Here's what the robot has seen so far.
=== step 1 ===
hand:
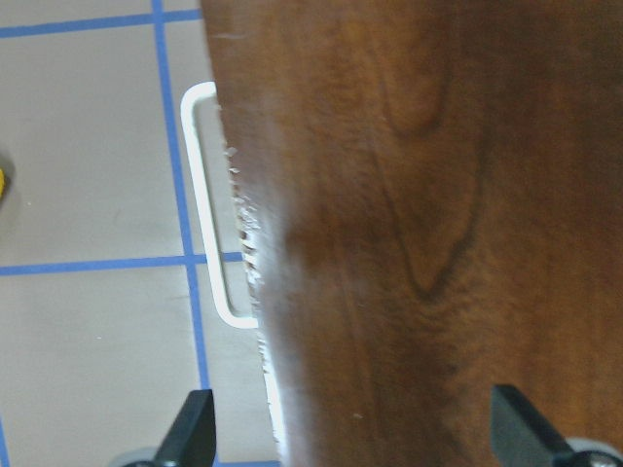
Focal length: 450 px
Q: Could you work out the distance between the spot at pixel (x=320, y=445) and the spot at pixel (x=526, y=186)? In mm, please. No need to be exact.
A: 189
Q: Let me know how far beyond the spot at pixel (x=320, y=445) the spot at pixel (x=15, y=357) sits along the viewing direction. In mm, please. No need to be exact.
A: 230
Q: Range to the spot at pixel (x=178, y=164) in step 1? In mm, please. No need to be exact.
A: 459
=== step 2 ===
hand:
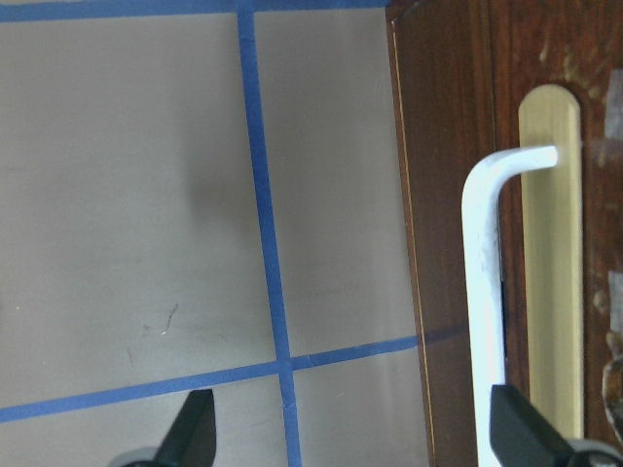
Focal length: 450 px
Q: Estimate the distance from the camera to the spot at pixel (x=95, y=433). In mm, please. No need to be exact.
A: 305
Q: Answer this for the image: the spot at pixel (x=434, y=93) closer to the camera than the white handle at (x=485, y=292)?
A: No
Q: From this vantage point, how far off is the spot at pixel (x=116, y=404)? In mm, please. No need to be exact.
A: 305
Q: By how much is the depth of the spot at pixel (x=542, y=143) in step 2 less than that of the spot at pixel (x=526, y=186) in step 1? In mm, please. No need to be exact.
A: 79
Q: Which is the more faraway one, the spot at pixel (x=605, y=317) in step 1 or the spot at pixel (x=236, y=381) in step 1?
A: spot at pixel (x=236, y=381) in step 1
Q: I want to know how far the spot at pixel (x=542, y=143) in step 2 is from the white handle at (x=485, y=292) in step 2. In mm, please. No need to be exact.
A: 59
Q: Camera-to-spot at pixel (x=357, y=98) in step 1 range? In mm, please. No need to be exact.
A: 240
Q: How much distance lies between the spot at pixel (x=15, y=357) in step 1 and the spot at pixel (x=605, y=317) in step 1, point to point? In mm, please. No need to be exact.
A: 559
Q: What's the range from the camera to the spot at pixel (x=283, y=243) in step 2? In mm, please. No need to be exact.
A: 307
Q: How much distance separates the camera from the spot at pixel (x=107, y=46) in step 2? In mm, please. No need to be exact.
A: 264
